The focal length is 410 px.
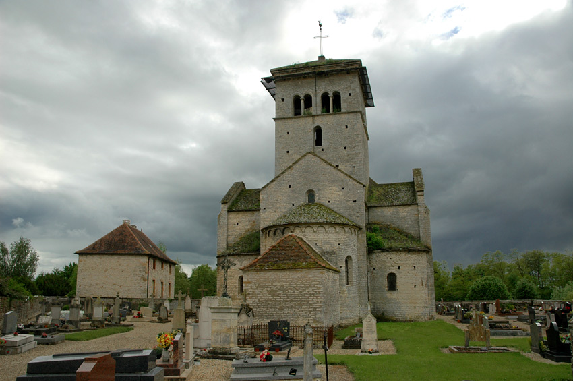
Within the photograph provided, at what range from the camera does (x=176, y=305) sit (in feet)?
111

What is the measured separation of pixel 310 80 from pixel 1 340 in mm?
25931

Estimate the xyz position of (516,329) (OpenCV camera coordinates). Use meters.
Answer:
(11.20, 6.78, 20.23)

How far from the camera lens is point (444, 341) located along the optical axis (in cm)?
1712

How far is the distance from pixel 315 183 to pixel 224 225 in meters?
8.57

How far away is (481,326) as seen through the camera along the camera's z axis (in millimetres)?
16516

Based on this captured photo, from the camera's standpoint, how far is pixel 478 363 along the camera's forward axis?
39.4 feet

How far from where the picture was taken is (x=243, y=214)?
31406mm

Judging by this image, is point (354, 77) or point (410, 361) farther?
point (354, 77)

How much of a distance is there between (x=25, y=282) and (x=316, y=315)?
36589mm

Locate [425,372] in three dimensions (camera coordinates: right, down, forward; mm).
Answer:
(3743, 4894, 11148)

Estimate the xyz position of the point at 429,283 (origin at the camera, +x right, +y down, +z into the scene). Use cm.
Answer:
(940, 613, 2734)

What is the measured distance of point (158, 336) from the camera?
11.9m

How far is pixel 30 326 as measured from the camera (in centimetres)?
1936

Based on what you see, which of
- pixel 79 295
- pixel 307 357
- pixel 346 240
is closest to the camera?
pixel 307 357

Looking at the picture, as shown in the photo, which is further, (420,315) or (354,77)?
(354,77)

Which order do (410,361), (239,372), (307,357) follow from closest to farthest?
(307,357) → (239,372) → (410,361)

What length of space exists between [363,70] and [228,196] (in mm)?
14457

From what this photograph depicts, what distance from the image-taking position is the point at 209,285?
6888 centimetres

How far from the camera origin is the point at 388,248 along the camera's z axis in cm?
2683

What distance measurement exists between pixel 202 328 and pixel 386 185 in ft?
67.5

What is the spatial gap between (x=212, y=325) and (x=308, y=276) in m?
5.76

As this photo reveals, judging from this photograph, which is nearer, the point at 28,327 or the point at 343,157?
the point at 28,327
